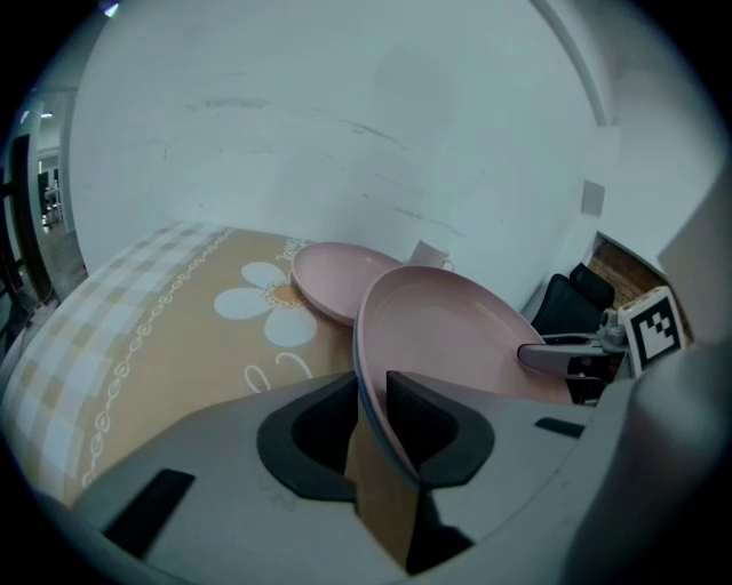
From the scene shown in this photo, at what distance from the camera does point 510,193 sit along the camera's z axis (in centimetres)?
47.0

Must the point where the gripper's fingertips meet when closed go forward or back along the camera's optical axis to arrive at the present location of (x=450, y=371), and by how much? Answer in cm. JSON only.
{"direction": "forward", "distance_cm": 3.5}

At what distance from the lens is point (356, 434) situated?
0.115 metres

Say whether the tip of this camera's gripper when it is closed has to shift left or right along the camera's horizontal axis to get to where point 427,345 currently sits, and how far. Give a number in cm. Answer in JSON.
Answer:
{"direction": "right", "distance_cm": 4.6}

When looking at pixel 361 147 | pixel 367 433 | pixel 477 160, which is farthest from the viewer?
pixel 477 160

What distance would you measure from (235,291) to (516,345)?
365 mm

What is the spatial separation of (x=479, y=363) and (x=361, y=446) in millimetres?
138

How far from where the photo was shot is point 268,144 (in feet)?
0.865

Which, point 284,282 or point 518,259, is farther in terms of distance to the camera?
point 518,259

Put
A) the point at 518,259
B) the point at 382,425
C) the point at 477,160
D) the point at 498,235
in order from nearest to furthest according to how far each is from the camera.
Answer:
the point at 382,425 < the point at 477,160 < the point at 498,235 < the point at 518,259

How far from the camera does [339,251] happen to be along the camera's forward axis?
0.339 metres

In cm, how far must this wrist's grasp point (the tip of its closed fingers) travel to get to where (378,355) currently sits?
2.0

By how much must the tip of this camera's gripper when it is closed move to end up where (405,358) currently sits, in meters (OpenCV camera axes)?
(0.022, 0.005, 0.030)

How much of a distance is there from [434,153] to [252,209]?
0.464m

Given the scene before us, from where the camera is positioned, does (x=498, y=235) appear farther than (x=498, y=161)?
Yes

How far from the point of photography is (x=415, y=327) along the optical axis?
0.160m

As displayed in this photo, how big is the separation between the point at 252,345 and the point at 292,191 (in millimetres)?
340

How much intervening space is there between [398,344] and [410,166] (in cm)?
42.4

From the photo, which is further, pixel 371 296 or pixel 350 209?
pixel 350 209

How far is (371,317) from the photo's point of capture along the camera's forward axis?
13.9 centimetres

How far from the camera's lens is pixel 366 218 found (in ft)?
1.369

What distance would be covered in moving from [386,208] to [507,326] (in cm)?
37.0

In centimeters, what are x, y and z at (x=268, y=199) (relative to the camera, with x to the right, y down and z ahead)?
(-22.9, -20.6, 32.9)

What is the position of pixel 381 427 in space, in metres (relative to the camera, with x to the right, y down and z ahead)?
(0.006, 0.078, 0.082)

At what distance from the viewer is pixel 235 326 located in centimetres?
15.4

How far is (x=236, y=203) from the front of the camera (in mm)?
310

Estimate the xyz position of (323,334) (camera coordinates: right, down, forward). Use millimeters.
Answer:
(-54, 50, 191)
